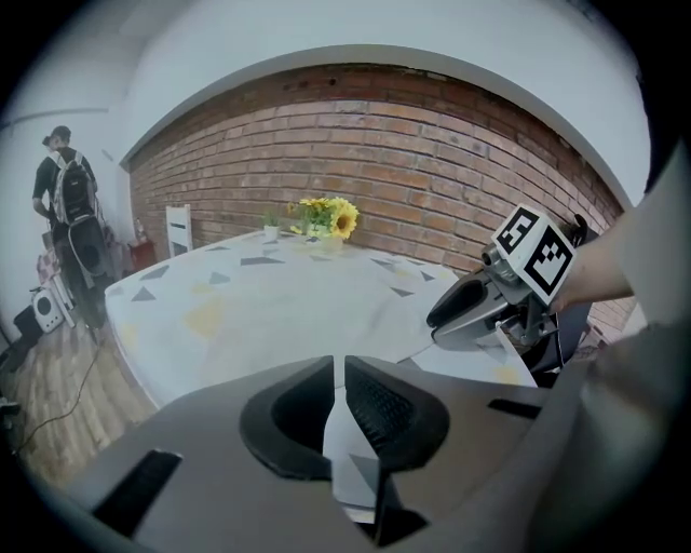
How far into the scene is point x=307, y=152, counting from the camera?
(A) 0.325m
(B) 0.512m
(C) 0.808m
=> (B)
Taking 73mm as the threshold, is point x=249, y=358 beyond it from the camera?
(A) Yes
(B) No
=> (A)
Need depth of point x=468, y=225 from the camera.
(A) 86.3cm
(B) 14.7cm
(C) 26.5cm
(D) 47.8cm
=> (D)
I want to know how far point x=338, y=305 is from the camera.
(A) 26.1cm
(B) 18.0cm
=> (A)
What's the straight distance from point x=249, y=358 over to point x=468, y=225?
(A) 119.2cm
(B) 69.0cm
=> (B)
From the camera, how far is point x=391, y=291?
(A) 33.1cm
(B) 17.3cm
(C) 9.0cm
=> (A)
